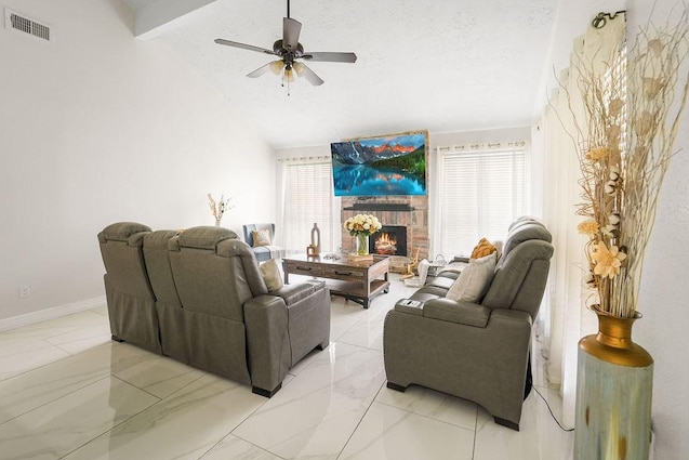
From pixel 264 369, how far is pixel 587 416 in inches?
69.6

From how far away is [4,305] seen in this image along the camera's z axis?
10.9 ft

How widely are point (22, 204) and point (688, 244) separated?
529 cm

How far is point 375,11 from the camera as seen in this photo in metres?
3.58

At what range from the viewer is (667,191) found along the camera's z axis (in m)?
1.18

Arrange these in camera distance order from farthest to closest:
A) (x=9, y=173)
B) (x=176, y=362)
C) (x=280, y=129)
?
(x=280, y=129) > (x=9, y=173) > (x=176, y=362)

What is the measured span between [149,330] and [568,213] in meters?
3.40

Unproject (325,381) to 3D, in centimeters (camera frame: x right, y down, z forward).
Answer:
(-15, 115, 237)

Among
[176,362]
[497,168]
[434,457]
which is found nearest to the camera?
[434,457]

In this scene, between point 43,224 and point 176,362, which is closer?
point 176,362

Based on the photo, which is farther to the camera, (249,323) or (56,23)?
(56,23)

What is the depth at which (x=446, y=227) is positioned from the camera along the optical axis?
5843 mm

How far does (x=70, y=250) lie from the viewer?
3849 millimetres

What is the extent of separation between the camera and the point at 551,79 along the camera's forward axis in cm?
332

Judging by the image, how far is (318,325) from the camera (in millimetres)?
2715

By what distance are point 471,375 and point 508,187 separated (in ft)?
14.1

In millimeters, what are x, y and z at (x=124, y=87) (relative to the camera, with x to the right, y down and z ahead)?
(-3048, -1983, 4339)

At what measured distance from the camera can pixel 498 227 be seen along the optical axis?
5484mm

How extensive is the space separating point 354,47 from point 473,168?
2.93 meters

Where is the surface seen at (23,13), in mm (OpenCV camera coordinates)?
(-3481, -2345, 3386)

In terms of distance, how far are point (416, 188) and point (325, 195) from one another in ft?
6.94

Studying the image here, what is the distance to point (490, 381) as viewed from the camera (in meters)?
1.90
